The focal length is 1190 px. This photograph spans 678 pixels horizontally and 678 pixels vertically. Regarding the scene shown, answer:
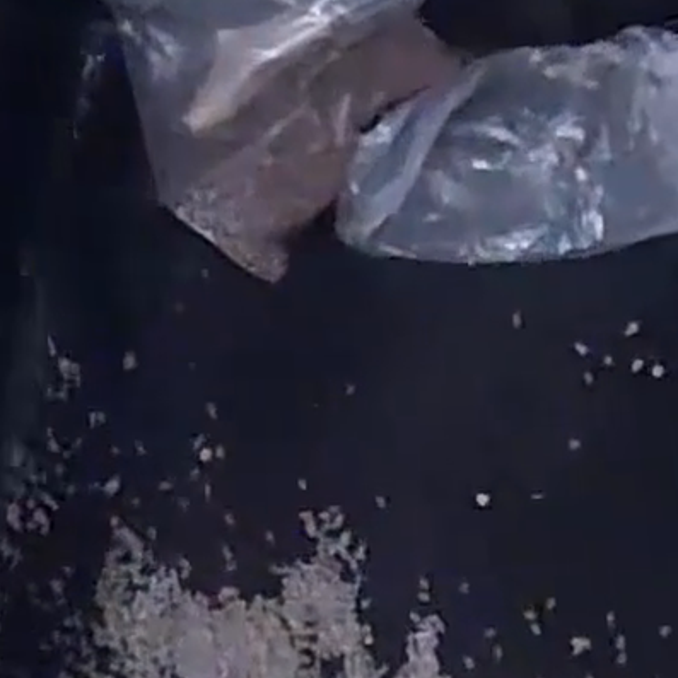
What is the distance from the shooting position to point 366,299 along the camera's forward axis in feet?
1.638

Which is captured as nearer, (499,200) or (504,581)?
(504,581)

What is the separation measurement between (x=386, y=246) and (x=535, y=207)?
2.56 inches

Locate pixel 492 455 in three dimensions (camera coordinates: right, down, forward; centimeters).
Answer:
(6.1, 4.6, 47.4)

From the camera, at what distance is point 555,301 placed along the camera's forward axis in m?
0.492

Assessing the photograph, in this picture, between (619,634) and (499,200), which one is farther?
(499,200)

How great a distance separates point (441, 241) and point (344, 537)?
131mm

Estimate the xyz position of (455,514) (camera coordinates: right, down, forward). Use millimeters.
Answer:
(45, 68, 466)

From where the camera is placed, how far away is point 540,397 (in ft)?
1.580

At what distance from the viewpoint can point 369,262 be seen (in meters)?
0.504

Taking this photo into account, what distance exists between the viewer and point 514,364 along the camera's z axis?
1.592ft

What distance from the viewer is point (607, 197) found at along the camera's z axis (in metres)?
0.497

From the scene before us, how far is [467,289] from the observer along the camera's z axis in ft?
1.624

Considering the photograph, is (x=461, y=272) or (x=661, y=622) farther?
(x=461, y=272)

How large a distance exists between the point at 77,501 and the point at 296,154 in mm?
169

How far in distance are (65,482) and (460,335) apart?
0.168 m

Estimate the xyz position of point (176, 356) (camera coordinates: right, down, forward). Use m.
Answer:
(-0.067, 0.007, 0.491)

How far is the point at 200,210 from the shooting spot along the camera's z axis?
19.82 inches

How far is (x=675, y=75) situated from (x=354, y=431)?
8.07 inches

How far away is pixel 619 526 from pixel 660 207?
0.446 ft

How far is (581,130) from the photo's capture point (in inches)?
19.97
